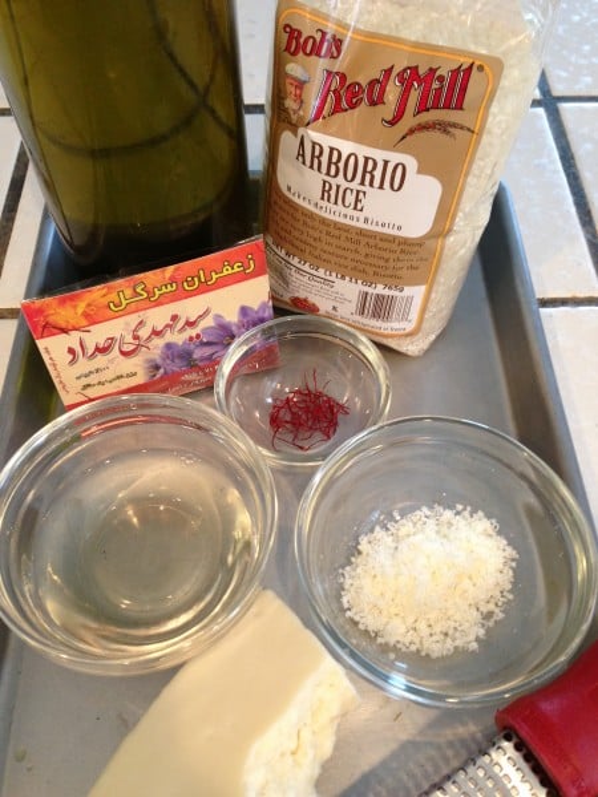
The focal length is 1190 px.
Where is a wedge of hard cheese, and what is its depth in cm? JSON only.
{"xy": [239, 717], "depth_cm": 36.7}
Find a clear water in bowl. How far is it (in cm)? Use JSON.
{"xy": [140, 550], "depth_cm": 42.4}
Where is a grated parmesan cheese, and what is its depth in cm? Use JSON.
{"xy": [429, 581], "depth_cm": 41.0}
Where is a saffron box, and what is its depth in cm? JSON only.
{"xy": [152, 324], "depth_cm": 42.6}
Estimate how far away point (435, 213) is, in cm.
41.3
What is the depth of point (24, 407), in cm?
43.5
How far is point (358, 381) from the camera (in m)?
0.47
